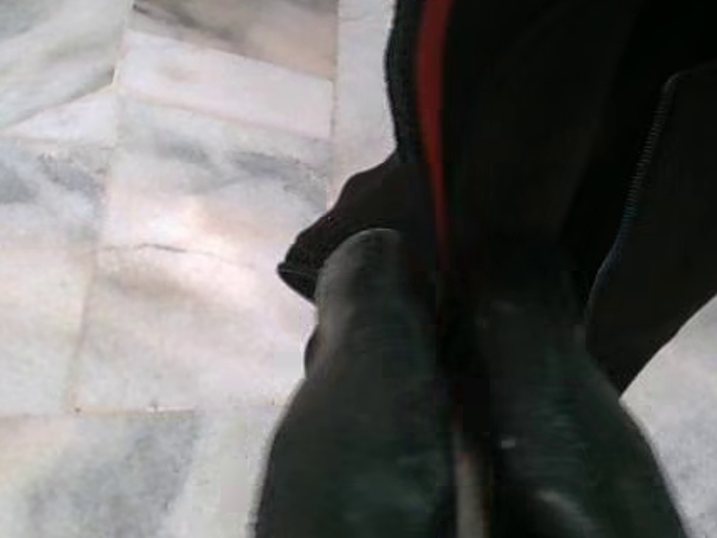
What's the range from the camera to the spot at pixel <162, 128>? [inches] approximately 35 inches
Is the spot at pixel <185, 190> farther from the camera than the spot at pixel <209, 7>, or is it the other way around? the spot at pixel <209, 7>
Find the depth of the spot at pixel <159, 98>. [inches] approximately 36 inches
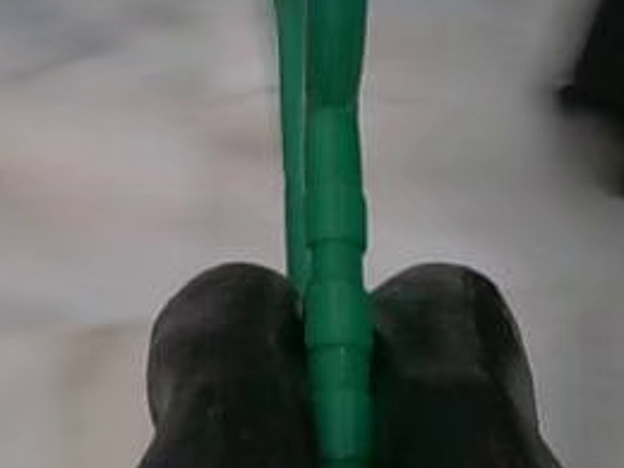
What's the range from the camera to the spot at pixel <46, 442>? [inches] approximately 30 inches
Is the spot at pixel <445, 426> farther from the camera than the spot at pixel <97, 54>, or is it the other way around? the spot at pixel <97, 54>
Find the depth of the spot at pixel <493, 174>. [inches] approximately 32 inches
